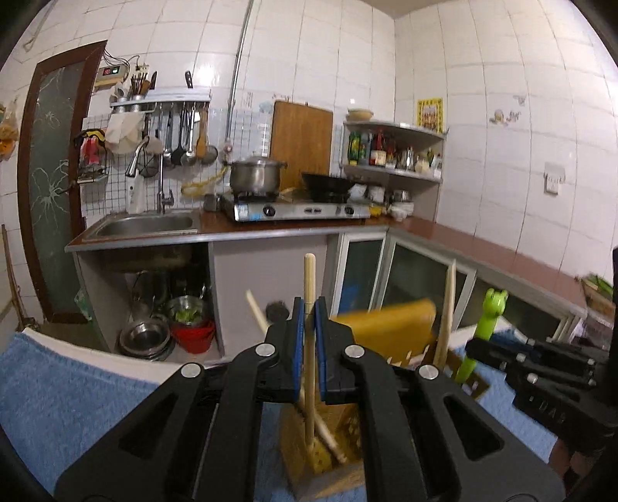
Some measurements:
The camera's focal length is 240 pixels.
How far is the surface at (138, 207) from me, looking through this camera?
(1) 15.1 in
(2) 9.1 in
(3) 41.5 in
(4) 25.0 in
(3) 41.5 in
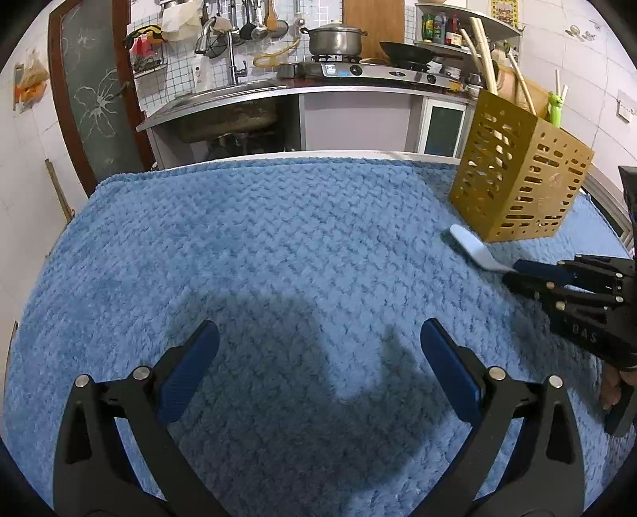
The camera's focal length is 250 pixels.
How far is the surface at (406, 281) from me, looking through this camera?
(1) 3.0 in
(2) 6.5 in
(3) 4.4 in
(2) 6.5 in
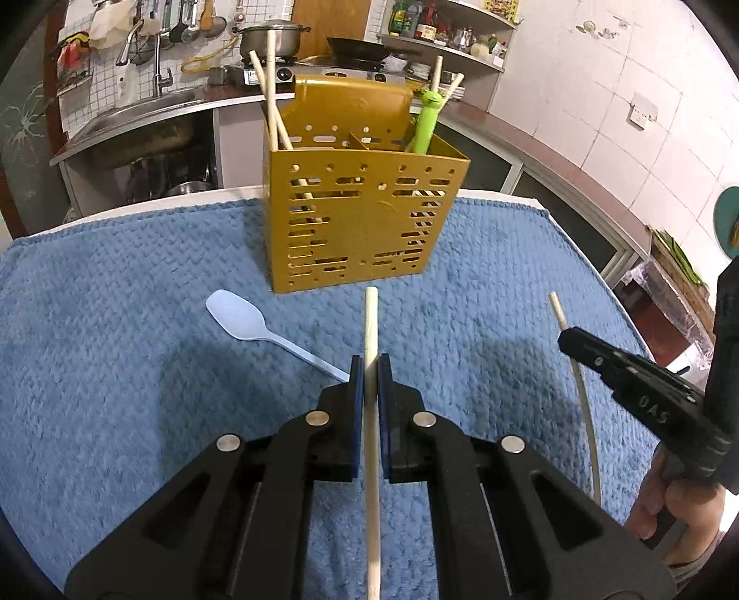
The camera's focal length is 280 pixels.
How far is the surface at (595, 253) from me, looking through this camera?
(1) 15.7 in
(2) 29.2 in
(2) 29.2 in
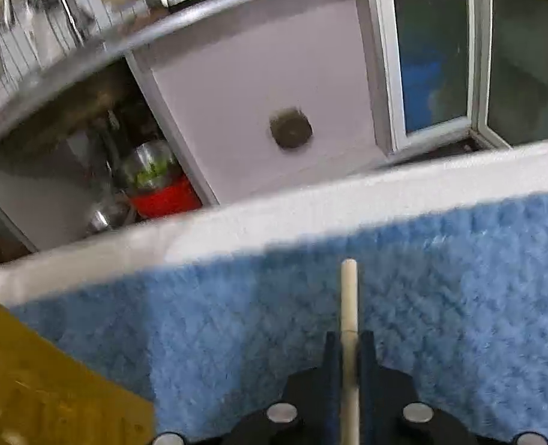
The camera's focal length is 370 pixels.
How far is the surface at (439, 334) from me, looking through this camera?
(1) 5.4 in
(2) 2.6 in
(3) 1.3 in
(1) 5.4 in
